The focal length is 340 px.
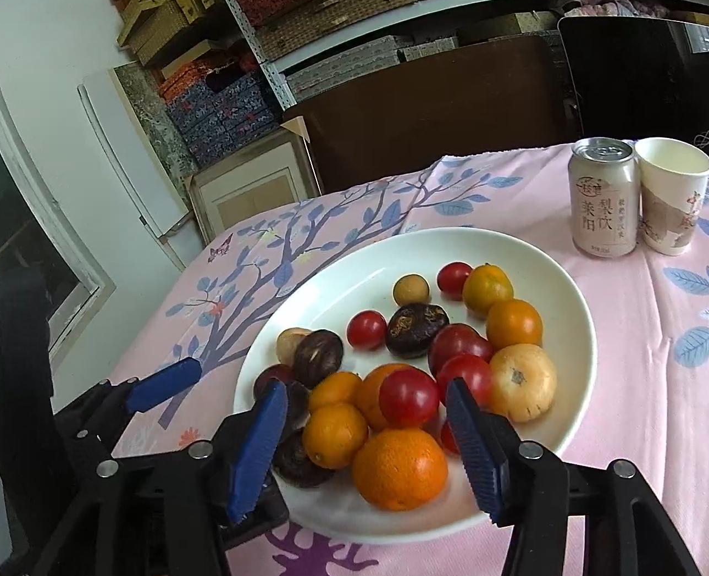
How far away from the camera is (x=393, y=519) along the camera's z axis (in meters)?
0.147

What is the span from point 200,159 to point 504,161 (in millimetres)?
1427

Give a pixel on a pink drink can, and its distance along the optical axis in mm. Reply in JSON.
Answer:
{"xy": [604, 198], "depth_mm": 197}

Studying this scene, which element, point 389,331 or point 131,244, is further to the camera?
point 131,244

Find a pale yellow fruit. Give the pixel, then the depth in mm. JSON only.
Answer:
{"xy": [521, 382], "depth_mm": 154}

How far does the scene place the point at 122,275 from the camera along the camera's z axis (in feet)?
3.743

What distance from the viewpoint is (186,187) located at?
1.355 metres

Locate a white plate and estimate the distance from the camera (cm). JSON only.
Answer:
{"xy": [557, 276], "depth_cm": 20.1}

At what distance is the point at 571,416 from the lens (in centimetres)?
13.2

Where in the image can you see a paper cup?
(671,197)

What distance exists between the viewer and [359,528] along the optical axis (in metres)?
0.139

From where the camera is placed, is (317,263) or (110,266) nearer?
(317,263)

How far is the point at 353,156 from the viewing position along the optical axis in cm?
107.8

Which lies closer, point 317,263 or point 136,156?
point 317,263

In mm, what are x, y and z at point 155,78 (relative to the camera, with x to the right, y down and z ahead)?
(-941, -988, 1161)

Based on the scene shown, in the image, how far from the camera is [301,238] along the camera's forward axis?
0.477 metres

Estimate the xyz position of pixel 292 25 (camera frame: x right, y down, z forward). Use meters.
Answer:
(-0.205, -0.840, 0.829)

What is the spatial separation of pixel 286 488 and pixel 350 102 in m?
1.071

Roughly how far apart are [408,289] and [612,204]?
0.587 ft

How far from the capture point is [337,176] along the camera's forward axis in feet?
3.730

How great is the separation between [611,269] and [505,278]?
0.107m
